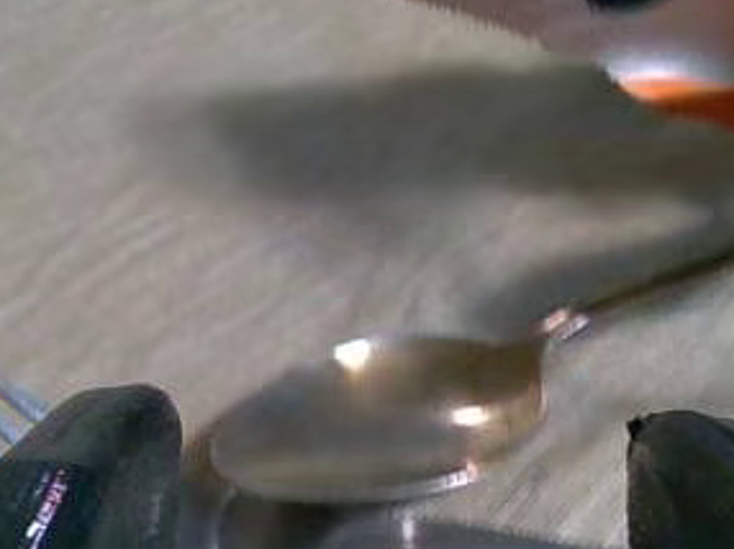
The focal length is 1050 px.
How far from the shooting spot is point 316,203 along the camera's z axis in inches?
10.05

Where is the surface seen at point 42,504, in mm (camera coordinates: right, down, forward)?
(-24, 17, 73)

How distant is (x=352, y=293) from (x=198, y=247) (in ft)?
0.134

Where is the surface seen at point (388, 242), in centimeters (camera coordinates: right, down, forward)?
(0.5, -0.7, 24.2)

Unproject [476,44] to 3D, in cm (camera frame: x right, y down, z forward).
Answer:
(3.2, -6.8, 32.0)

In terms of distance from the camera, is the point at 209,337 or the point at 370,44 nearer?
the point at 209,337

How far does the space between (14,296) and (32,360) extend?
23mm

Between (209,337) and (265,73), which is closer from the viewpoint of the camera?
(209,337)

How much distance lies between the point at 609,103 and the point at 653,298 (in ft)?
0.276

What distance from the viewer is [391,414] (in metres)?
0.195

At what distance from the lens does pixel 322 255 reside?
23.8 cm

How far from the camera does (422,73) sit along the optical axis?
0.306m

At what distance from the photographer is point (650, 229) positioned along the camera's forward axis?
0.247 meters

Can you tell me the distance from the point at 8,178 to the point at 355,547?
0.485ft

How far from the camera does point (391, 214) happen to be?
0.822ft

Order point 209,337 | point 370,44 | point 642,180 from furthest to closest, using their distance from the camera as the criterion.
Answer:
1. point 370,44
2. point 642,180
3. point 209,337

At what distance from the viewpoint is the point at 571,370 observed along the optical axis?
208mm

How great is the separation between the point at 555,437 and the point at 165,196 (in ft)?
0.387

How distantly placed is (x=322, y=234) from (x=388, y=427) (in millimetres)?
66

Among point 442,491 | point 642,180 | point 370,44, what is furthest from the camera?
point 370,44

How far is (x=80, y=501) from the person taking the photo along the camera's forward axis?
0.074m

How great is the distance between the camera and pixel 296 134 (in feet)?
0.922

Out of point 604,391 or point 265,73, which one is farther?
point 265,73
